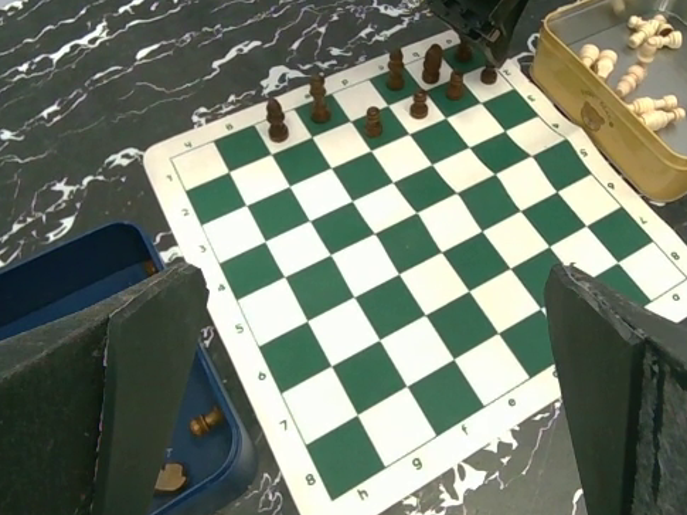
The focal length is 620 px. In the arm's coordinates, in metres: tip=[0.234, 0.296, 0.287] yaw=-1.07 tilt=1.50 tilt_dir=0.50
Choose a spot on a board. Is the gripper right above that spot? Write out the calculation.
Board: pixel (374, 247)
Spot straight below the gripper: (384, 498)
Gap right in the picture ≈ -0.008 m
Gap up in the picture ≈ 0.172 m
Picture right, in the arm's axes = (cos(yaw), sin(yaw)) = (cos(-1.07), sin(-1.07)) = (0.480, -0.877)
Picture up, in the arm's axes = (-sin(yaw), cos(yaw)) = (0.877, 0.480)
Move = gap right * picture right + gap up * picture up = -0.008 * (0.480, -0.877) + 0.172 * (0.877, 0.480) = (0.147, 0.090) m
New position = tip + move = (0.234, 0.296) + (0.147, 0.090) = (0.381, 0.386) m
Distance to move = sqrt(0.147^2 + 0.090^2) = 0.172 m
Lined up (within 0.02 m)? 0.172 >= 0.02, so no
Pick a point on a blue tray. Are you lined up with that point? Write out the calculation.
Blue tray: pixel (87, 270)
Spot straight below the gripper: (384, 498)
Gap right in the picture ≈ -0.206 m
Gap up in the picture ≈ 0.140 m
Picture right, in the arm's axes = (cos(yaw), sin(yaw)) = (cos(-1.07), sin(-1.07)) = (0.480, -0.877)
Picture up, in the arm's axes = (-sin(yaw), cos(yaw)) = (0.877, 0.480)
Move = gap right * picture right + gap up * picture up = -0.206 * (0.480, -0.877) + 0.140 * (0.877, 0.480) = (0.024, 0.248) m
New position = tip + move = (0.234, 0.296) + (0.024, 0.248) = (0.258, 0.544) m
Distance to move = sqrt(0.024^2 + 0.248^2) = 0.249 m
Lined up (within 0.02 m)? 0.249 >= 0.02, so no
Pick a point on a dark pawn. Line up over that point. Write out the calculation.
Dark pawn: pixel (421, 95)
Spot straight below the gripper: (384, 498)
Gap right in the picture ≈ 0.029 m
Gap up in the picture ≈ 0.305 m
Picture right, in the arm's axes = (cos(yaw), sin(yaw)) = (cos(-1.07), sin(-1.07)) = (0.480, -0.877)
Picture up, in the arm's axes = (-sin(yaw), cos(yaw)) = (0.877, 0.480)
Move = gap right * picture right + gap up * picture up = 0.029 * (0.480, -0.877) + 0.305 * (0.877, 0.480) = (0.281, 0.121) m
New position = tip + move = (0.234, 0.296) + (0.281, 0.121) = (0.515, 0.417) m
Distance to move = sqrt(0.281^2 + 0.121^2) = 0.306 m
Already lined up (within 0.02 m)? 0.306 >= 0.02, so no
